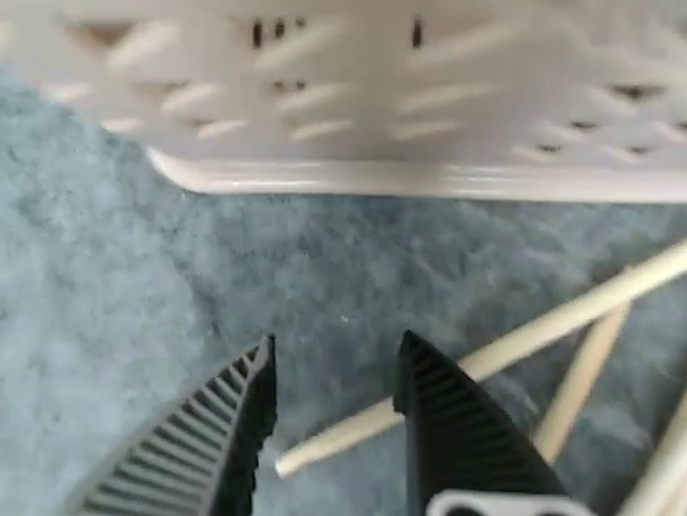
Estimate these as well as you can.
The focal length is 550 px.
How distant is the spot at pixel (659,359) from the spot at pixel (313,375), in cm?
About 8.5 cm.

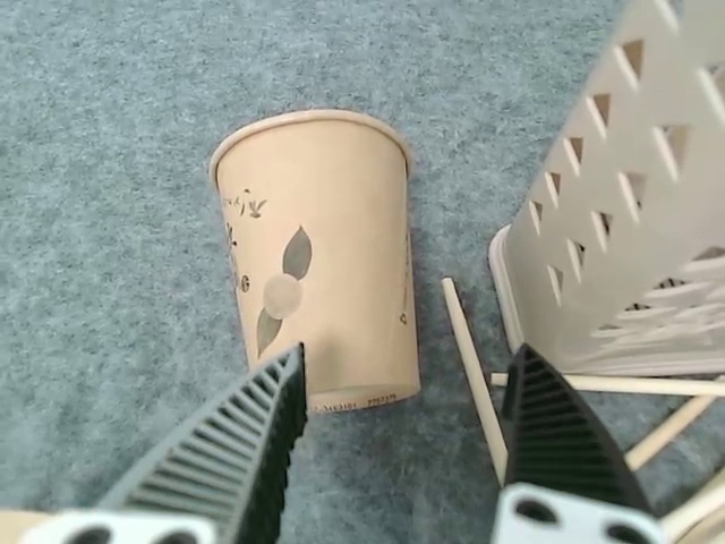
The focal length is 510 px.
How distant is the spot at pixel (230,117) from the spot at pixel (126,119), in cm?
About 4.9 cm.

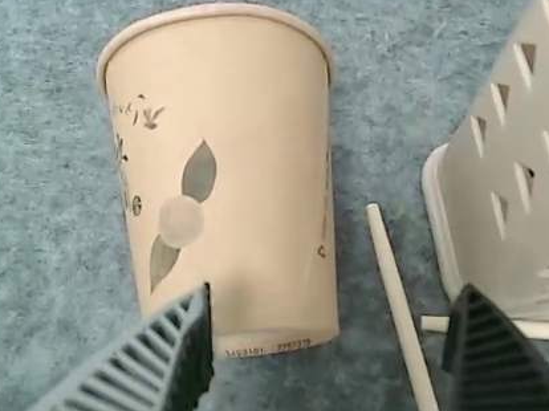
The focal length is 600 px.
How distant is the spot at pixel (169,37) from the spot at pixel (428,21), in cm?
About 12.8 cm.

